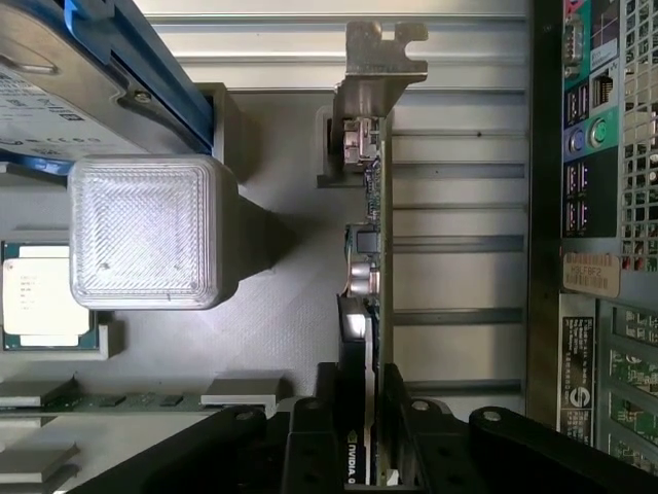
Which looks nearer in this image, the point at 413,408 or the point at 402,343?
the point at 413,408

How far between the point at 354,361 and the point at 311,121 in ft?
0.415

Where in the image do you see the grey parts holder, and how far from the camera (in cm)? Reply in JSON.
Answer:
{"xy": [279, 310], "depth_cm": 21.2}

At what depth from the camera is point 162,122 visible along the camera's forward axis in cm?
14.3

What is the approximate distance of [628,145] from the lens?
0.509 ft

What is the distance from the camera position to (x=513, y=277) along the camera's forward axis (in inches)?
8.60

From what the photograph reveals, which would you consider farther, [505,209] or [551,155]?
[505,209]

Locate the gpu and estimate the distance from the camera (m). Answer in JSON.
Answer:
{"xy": [362, 272], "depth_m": 0.144}

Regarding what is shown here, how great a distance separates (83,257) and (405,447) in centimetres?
8.5

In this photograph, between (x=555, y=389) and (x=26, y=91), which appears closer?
(x=26, y=91)

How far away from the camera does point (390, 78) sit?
4.24 inches

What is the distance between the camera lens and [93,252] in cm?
7.3

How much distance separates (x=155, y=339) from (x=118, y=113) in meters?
0.121

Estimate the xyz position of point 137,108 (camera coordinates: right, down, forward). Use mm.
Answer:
(-61, -45, 128)

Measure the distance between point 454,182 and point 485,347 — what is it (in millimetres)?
90

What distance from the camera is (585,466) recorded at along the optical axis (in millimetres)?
82

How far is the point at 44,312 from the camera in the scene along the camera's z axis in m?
0.196

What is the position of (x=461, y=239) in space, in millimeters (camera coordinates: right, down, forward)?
(71, -6, 218)

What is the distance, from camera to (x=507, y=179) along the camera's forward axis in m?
0.218
